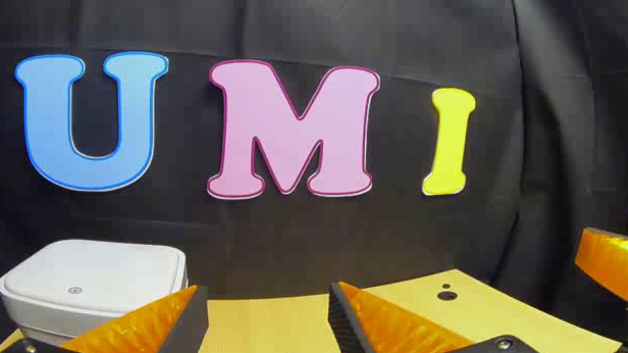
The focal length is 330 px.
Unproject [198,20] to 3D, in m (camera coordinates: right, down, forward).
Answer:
(-0.222, -0.347, 0.546)

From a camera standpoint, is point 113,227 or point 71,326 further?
point 113,227

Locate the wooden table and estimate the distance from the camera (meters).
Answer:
[246, 344], 0.602 meters

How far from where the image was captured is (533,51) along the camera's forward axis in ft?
2.608

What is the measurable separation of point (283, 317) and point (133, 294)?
50.2 centimetres

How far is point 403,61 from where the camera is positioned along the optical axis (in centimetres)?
69.5

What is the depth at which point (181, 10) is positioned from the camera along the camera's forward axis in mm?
530

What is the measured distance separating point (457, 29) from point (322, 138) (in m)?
0.511

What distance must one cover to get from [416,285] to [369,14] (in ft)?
2.641

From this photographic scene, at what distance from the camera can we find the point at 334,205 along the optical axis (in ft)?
2.406

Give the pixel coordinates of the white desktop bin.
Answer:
(88,284)

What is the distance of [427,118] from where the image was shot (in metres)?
0.740

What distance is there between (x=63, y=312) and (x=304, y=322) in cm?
56.5

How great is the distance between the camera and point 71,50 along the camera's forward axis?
470 mm

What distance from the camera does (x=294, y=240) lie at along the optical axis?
735 mm

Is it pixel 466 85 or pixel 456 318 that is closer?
pixel 456 318

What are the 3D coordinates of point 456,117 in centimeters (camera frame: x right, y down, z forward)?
(36.8, -15.7, 76.8)

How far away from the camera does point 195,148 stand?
60.9 centimetres

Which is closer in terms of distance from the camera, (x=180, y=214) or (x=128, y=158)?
(x=128, y=158)
